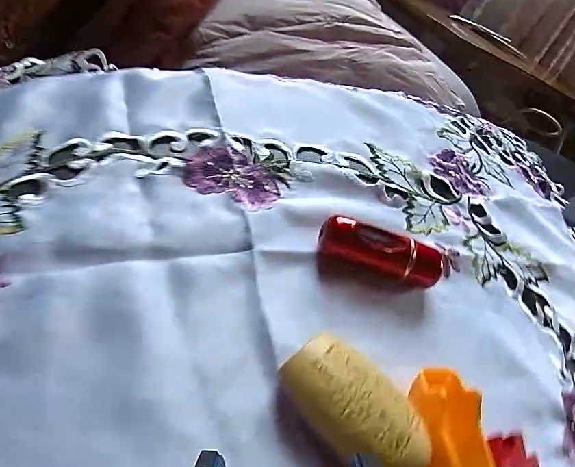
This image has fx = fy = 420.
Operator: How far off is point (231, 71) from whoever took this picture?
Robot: It's roughly 13.6in from the lens.
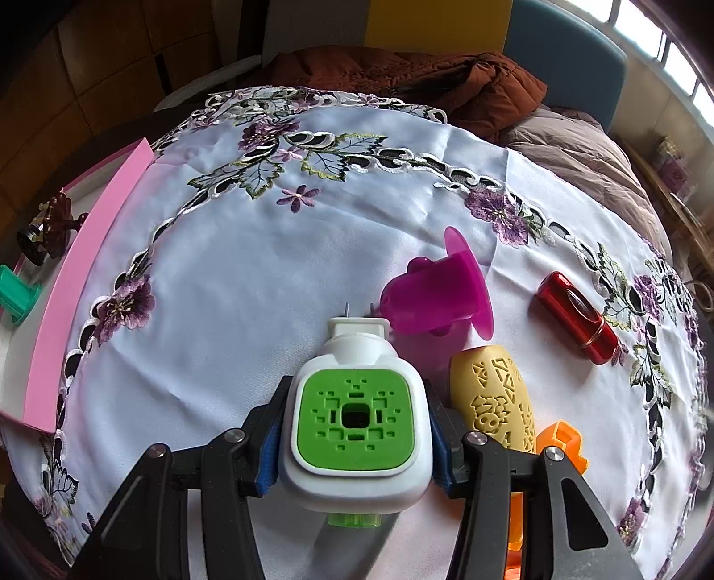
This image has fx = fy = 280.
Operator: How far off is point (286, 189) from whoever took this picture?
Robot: It's roughly 6.8in from the lens.
